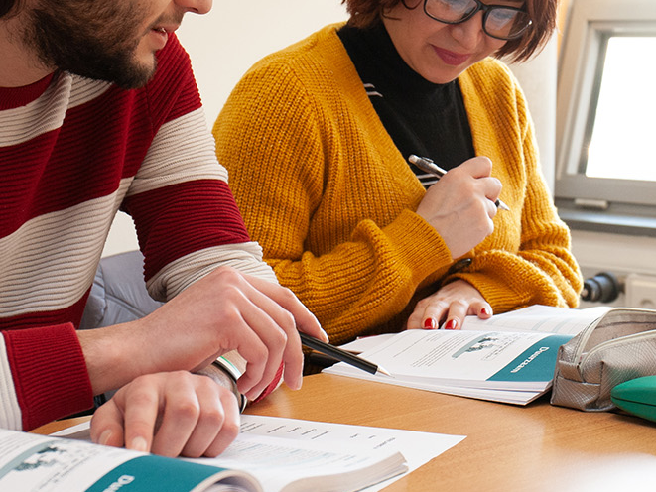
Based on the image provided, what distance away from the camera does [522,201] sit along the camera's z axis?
2.00 meters

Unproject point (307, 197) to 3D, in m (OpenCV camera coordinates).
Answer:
(-0.03, -0.07, 1.71)

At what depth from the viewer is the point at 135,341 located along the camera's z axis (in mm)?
1063

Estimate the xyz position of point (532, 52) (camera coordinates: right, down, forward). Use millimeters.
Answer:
(337, -320, 1832)

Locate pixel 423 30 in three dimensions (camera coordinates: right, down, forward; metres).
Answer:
(0.15, -0.34, 1.76)

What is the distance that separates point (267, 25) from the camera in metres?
2.66

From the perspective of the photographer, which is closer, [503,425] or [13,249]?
[503,425]

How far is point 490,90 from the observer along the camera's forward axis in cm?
202

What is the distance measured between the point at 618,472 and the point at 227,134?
935 mm

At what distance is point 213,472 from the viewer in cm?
77

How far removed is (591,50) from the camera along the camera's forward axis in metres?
3.17

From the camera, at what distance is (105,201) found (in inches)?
54.0

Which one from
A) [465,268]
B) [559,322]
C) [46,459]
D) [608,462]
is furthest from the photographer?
[465,268]

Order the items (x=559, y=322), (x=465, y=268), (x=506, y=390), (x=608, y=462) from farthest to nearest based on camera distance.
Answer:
(x=465, y=268), (x=559, y=322), (x=506, y=390), (x=608, y=462)

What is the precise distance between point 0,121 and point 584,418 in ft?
2.28

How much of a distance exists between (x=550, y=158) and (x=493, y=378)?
175 cm

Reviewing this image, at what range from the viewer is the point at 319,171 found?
171 centimetres

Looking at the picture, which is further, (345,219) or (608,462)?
(345,219)

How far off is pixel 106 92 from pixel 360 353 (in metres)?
0.44

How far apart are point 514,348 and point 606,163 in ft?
6.48

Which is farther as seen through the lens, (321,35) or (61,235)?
(321,35)

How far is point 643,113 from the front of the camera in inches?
123

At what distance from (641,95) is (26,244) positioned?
222 cm
